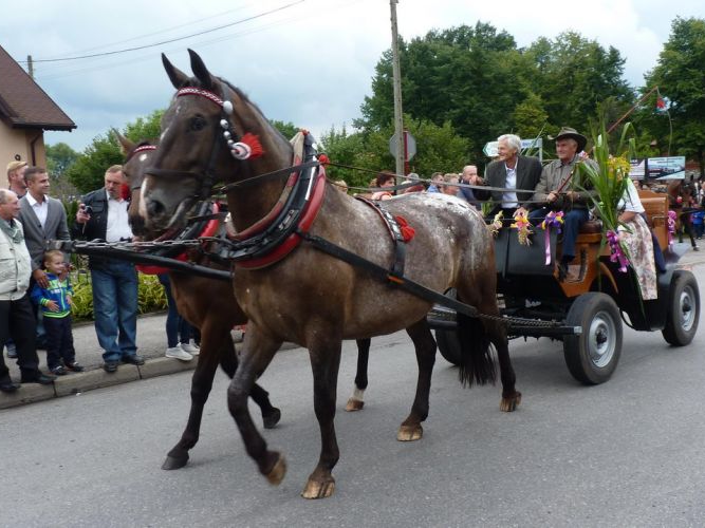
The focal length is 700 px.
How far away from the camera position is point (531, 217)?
588 centimetres

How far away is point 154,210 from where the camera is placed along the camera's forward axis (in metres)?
3.19

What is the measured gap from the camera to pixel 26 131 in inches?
849

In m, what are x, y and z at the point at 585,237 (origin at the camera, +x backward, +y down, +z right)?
(-5.85, -0.23, 1.97)

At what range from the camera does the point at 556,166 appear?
6154 mm

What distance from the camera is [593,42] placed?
51.2m

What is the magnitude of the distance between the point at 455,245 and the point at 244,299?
1676 mm

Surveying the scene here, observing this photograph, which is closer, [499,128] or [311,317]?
[311,317]

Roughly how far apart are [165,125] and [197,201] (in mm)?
384

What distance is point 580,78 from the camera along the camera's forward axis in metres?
47.0

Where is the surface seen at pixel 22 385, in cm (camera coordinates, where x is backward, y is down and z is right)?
(-626, 108, -290)

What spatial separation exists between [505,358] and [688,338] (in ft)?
9.43

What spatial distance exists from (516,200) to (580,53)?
4844 cm

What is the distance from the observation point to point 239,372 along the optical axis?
12.6ft

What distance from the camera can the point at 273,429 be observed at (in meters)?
5.03

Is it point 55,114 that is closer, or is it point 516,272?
point 516,272

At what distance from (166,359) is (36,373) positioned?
129 cm

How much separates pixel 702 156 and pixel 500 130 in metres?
13.6

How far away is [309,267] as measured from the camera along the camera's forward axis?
11.9ft

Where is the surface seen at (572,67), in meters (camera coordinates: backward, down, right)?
(-47.86, -13.66, 15.24)

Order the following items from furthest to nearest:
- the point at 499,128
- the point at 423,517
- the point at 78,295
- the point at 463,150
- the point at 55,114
the point at 499,128 → the point at 463,150 → the point at 55,114 → the point at 78,295 → the point at 423,517

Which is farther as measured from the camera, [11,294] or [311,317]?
[11,294]

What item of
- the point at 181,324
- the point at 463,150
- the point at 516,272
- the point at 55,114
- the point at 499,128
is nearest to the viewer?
the point at 516,272
